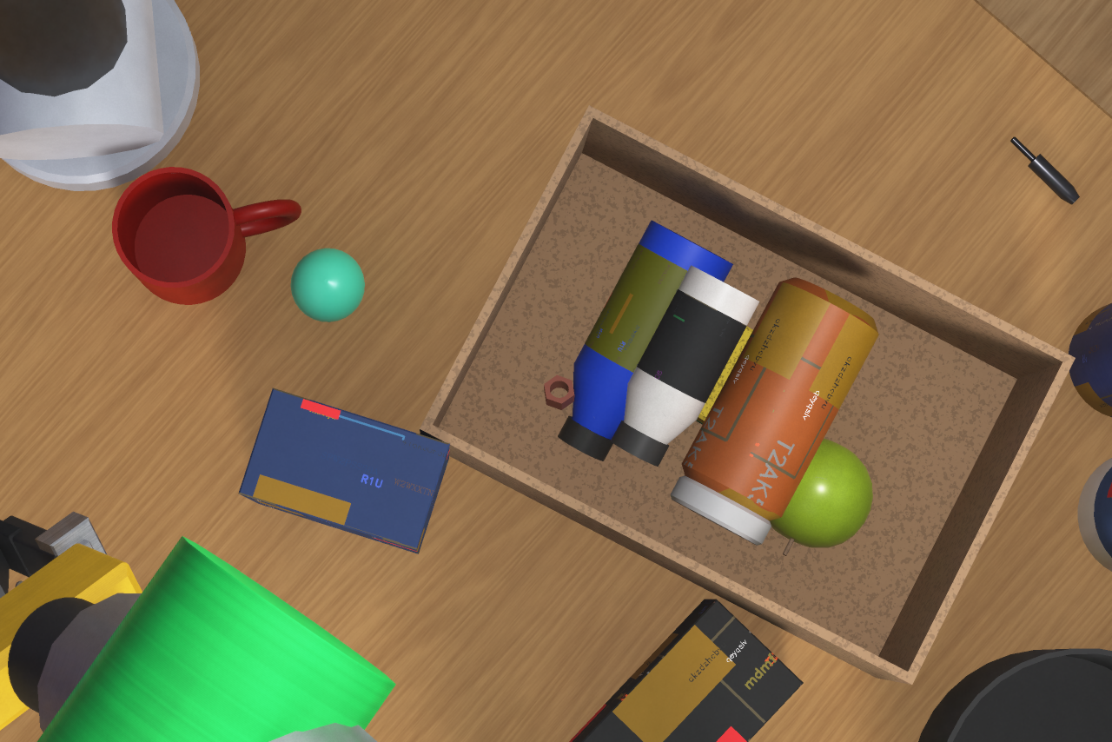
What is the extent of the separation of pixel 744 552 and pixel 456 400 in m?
0.190

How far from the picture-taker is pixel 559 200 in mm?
1585

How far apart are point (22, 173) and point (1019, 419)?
1.940 ft

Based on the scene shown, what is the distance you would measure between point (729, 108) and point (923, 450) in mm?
233

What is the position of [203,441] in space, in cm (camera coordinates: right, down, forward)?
(-20.5, 4.1, 156.7)

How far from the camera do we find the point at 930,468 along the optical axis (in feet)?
5.187

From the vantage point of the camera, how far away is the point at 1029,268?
1597mm

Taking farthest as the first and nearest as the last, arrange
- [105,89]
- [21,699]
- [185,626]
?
1. [105,89]
2. [21,699]
3. [185,626]

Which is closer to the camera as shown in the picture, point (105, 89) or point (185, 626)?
point (185, 626)

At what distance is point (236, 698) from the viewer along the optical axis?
107.9cm

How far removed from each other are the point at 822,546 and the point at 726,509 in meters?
0.092

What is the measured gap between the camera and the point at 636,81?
5.236 ft

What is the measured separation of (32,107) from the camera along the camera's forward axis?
4.679 feet

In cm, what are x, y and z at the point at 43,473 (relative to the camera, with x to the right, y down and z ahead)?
(-29.8, 6.0, 156.2)

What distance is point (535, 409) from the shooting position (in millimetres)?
1574

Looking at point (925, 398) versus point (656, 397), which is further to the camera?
point (925, 398)

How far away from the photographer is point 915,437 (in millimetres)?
1582

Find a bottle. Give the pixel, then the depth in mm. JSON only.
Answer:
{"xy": [682, 363], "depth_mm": 1464}
